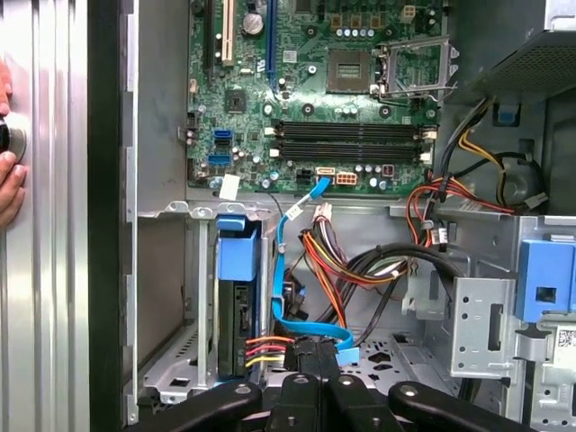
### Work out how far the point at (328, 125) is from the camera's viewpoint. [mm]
350 millimeters.

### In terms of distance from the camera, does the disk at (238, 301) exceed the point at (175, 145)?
No.

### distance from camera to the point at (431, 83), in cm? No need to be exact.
35 centimeters.

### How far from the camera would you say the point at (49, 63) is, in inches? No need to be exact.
15 inches.

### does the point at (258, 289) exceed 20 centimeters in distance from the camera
Yes.

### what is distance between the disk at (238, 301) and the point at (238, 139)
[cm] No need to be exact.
19 centimeters.

